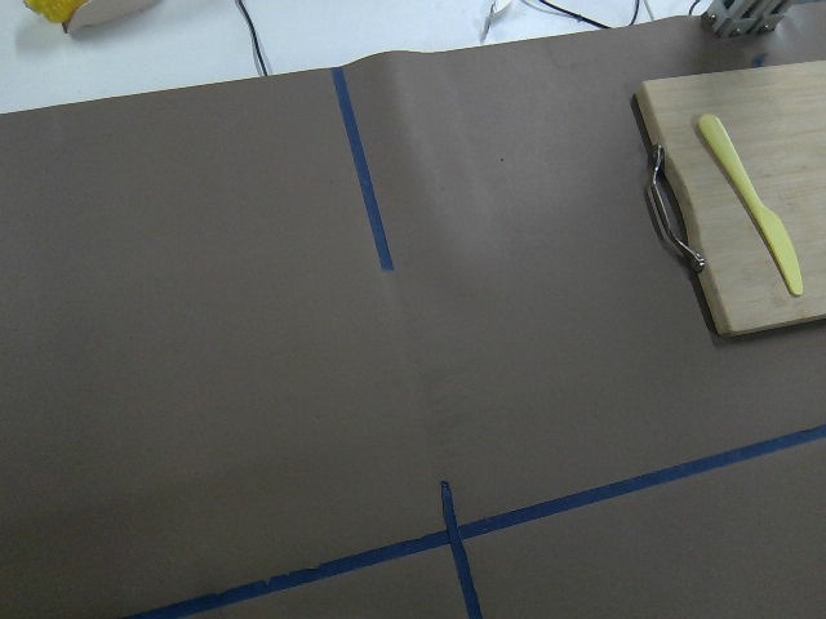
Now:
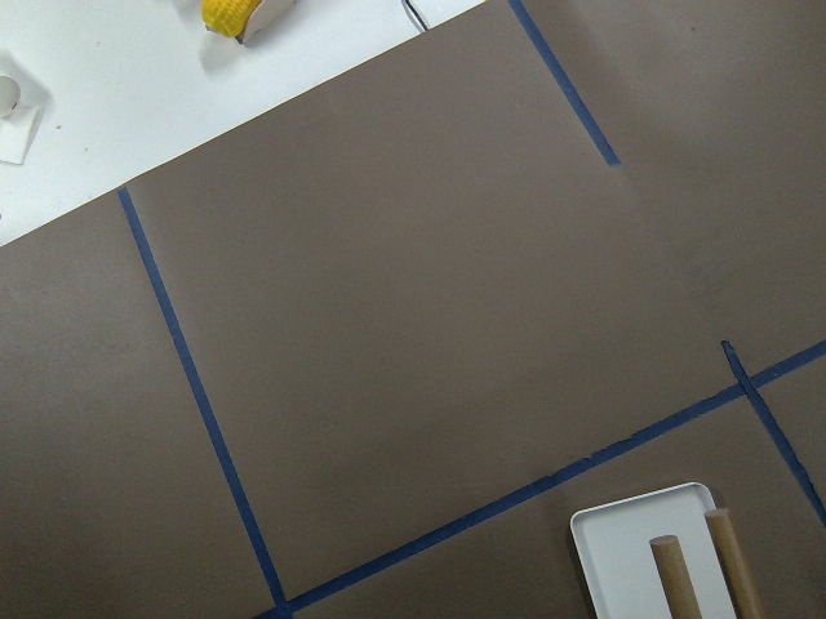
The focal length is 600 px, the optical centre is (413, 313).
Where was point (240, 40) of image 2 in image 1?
[65, 29]
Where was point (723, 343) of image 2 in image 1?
[442, 483]
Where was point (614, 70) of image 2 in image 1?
[417, 175]
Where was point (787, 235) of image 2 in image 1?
[535, 385]
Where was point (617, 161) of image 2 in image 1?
[391, 267]
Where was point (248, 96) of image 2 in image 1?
[54, 87]
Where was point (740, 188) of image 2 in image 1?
[502, 327]
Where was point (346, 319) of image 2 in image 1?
[45, 361]
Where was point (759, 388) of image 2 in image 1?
[464, 541]
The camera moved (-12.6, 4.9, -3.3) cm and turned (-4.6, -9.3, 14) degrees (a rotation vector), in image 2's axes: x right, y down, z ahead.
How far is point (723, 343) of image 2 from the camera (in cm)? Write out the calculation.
Same point in image 1: (442, 483)
Lens distortion: small
Without the rotation = (442, 483) rotated by (4.6, 9.3, -14) degrees = (574, 412)
Disparity in x = 574 - 723 = -149 px
Pixels from centre = 574 - 413 = 161 px
Depth = (focal length * move right - pixels from centre * move ahead) / disparity = (600 * (-12.6) - 161 * (-3.3)) / (-149) = (-7560 - (-531.3)) / (-149) = -7028.7 / (-149) = 47.2 cm
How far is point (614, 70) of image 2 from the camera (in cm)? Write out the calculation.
Same point in image 1: (417, 175)
Lens distortion: small
Without the rotation = (417, 175) rotated by (4.6, 9.3, -14) degrees = (475, 113)
Disparity in x = 475 - 614 = -139 px
Pixels from centre = 475 - 413 = 62 px
Depth = (focal length * move right - pixels from centre * move ahead) / disparity = (600 * (-12.6) - 62 * (-3.3)) / (-139) = (-7560 - (-204.6)) / (-139) = -7355.4 / (-139) = 52.9 cm
